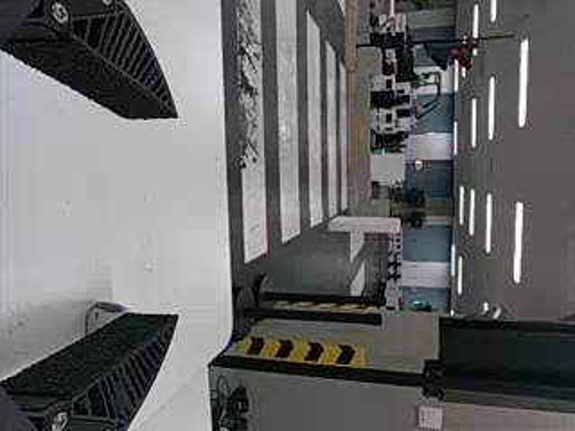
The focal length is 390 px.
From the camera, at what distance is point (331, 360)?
7.450ft

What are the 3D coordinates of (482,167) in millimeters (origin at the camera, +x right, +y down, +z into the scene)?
(4540, -1112, 8763)

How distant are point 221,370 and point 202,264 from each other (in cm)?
186.9

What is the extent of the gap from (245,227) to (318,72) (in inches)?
102.34

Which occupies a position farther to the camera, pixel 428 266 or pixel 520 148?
pixel 428 266

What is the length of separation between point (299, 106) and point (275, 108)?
676 millimetres

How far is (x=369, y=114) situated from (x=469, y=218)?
4.71 metres

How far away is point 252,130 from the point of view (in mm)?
2660

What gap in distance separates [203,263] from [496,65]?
852.3 cm

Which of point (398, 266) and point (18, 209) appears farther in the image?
point (398, 266)

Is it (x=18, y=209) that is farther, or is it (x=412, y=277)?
(x=412, y=277)

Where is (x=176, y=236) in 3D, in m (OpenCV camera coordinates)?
(-0.150, 0.028, 0.544)

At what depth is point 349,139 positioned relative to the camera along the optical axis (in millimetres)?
6524

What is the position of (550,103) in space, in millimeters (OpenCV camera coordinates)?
(3171, -1358, 4453)

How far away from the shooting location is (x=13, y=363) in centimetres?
32.8

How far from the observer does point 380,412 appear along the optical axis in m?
2.21

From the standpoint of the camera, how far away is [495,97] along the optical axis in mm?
7460

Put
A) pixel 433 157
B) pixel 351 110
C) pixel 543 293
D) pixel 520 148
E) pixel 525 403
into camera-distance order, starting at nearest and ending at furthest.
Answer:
pixel 525 403
pixel 543 293
pixel 520 148
pixel 351 110
pixel 433 157

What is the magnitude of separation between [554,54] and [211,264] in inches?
211.79

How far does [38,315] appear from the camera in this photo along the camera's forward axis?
34.9 centimetres

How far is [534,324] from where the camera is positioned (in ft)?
4.55

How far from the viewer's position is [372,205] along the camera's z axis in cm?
827.4

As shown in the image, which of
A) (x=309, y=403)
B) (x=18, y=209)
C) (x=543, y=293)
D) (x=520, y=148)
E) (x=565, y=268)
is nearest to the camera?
(x=18, y=209)
